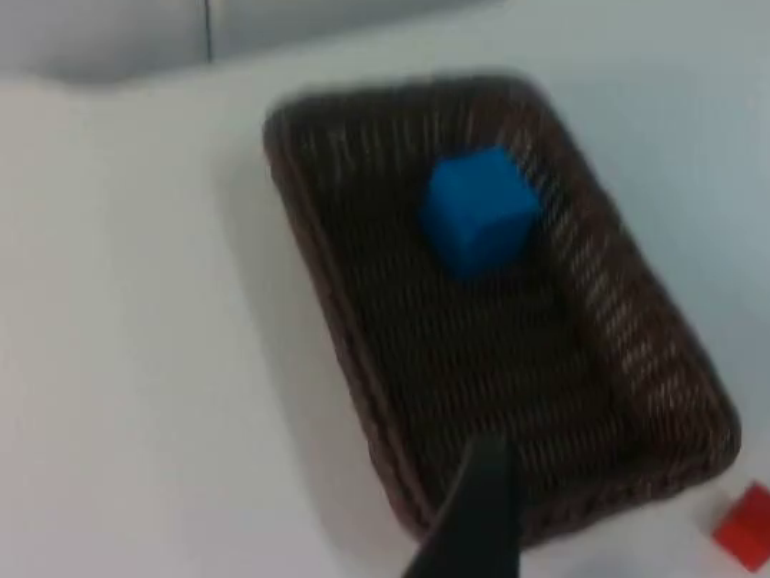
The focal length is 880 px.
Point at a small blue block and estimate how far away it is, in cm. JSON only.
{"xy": [481, 209], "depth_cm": 51.1}
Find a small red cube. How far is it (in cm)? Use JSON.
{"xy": [752, 531], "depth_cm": 46.2}
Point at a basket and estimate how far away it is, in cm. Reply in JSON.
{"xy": [564, 352], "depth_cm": 52.8}
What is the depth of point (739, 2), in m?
0.826
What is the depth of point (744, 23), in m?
0.805
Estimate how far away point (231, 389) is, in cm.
48.7
